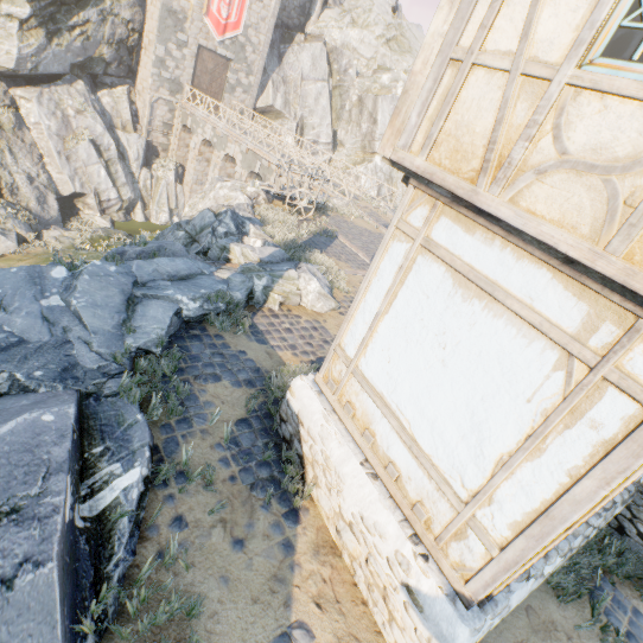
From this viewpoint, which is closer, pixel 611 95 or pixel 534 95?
pixel 611 95

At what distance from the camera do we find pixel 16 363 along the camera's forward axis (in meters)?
4.51

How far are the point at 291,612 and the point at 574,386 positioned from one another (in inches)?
135

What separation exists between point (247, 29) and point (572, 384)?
117 feet

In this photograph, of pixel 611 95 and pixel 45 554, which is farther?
pixel 45 554

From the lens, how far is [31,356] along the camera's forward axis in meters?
4.74

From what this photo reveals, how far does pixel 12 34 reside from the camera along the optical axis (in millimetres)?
20370

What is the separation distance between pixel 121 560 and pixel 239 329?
4.27 metres

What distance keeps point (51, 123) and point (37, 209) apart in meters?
5.41

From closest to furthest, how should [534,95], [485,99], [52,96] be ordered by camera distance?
[534,95], [485,99], [52,96]

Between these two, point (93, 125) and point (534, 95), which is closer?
point (534, 95)

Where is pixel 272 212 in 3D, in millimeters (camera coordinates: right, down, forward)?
(-1747, -3903, 13527)

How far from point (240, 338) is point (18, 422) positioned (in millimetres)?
4206

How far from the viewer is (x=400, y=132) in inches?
154

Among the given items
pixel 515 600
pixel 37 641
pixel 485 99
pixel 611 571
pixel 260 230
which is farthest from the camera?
pixel 260 230

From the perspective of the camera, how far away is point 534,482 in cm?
304

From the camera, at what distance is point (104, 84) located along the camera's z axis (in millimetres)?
26469

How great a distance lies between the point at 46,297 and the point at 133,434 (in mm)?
2994

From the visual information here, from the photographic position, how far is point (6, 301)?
542cm

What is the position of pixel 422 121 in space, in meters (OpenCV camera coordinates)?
(0.99, -1.96, 3.66)

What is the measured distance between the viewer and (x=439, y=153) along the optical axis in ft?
11.5

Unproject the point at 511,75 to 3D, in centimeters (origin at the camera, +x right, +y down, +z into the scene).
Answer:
(150, -194, 293)

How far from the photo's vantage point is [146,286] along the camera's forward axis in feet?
23.2
